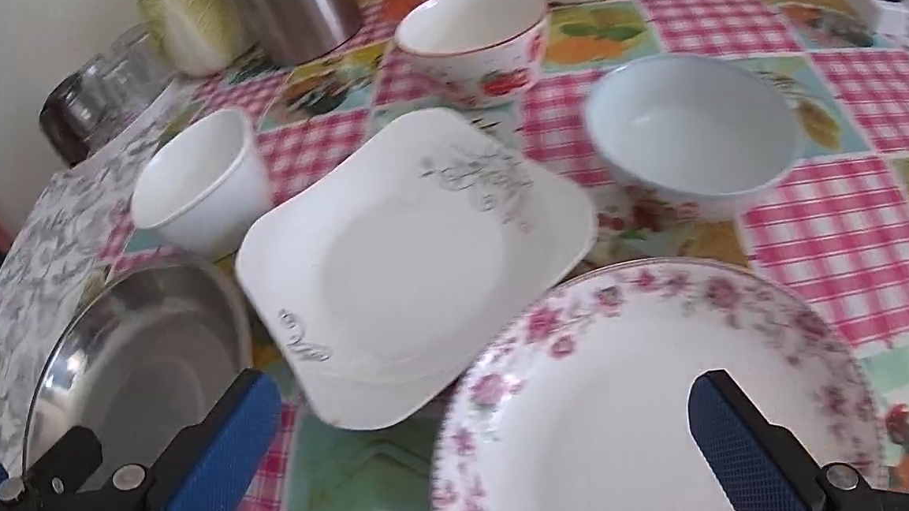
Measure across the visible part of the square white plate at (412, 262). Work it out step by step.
Actual size ≈ 16.9 cm
Edges: (284, 355), (541, 165)
Size in the image = sqrt((541 - 284)^2 + (355 - 165)^2) = 320 px
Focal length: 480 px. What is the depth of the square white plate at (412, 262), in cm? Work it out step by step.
Depth = focal length * actual size / size in the image = 480 * 16.9 / 320 = 25.3 cm
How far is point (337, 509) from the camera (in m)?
0.19
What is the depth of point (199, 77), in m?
0.57
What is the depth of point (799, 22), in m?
0.34
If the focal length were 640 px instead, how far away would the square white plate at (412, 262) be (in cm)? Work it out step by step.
Depth = focal length * actual size / size in the image = 640 * 16.9 / 320 = 33.8 cm
